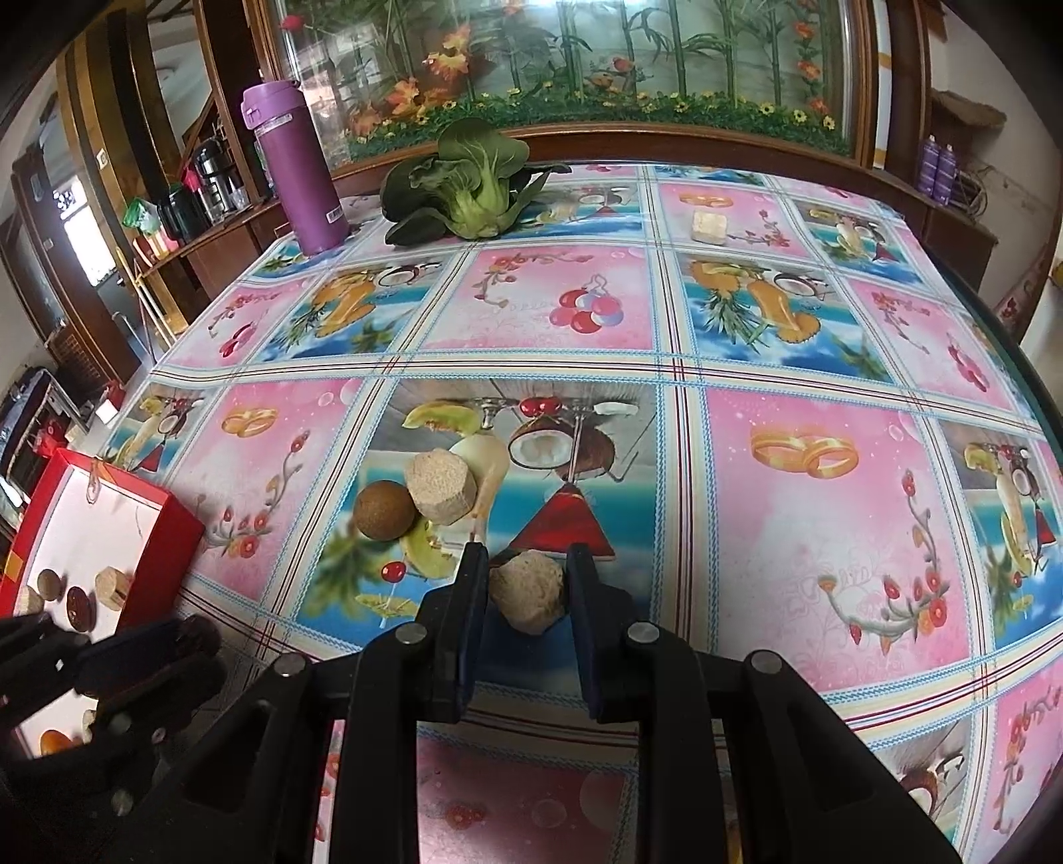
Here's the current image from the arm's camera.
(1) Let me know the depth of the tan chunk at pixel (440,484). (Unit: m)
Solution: roughly 0.140 m
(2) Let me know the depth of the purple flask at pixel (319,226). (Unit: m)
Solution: roughly 0.354 m
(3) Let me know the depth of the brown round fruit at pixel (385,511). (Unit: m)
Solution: roughly 0.133 m
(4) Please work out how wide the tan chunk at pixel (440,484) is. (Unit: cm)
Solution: roughly 2.3 cm
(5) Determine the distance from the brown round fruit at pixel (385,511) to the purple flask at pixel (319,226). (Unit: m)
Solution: roughly 0.386 m
